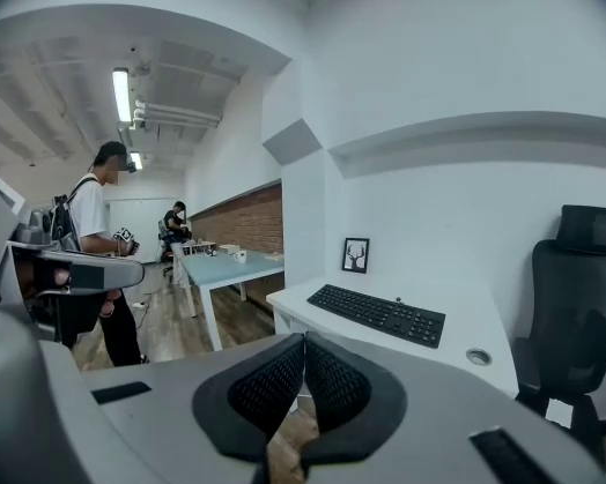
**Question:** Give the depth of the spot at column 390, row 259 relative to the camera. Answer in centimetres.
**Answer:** Roughly 88.1cm.

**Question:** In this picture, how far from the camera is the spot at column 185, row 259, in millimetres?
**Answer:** The camera is 1608mm from the spot at column 185, row 259.

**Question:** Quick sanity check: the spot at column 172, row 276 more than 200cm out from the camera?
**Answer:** Yes

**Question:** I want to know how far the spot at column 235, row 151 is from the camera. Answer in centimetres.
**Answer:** The camera is 192.5cm from the spot at column 235, row 151.

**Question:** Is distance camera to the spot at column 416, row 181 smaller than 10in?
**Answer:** No

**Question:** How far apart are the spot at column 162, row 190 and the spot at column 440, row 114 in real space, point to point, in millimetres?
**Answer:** About 6121mm.

